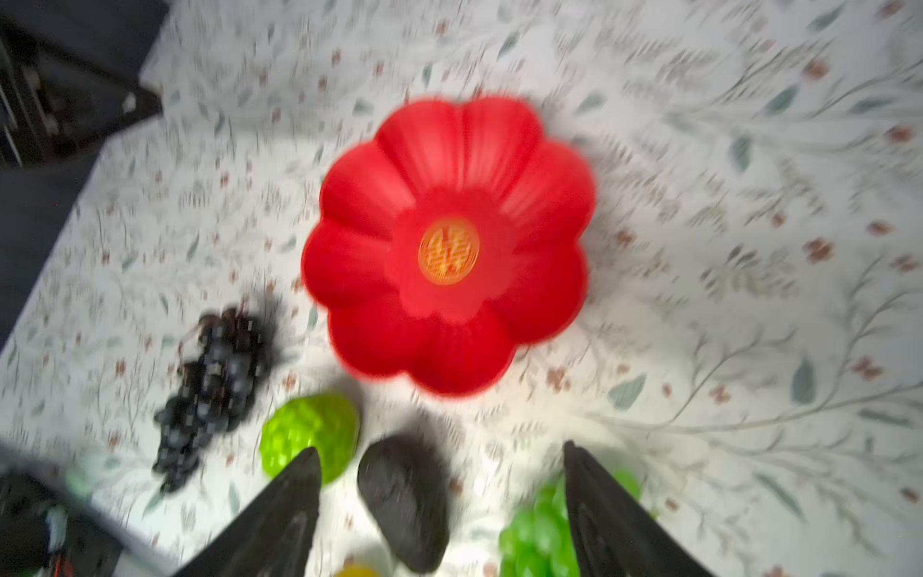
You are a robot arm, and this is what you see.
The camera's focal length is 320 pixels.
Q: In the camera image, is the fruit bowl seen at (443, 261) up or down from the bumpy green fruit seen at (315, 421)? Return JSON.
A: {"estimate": "up"}
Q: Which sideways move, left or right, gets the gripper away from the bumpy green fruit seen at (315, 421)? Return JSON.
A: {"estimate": "right"}
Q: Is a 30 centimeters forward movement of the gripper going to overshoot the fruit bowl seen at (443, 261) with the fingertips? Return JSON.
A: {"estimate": true}
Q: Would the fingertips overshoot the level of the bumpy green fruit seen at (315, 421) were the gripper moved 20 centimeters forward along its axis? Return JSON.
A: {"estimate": true}
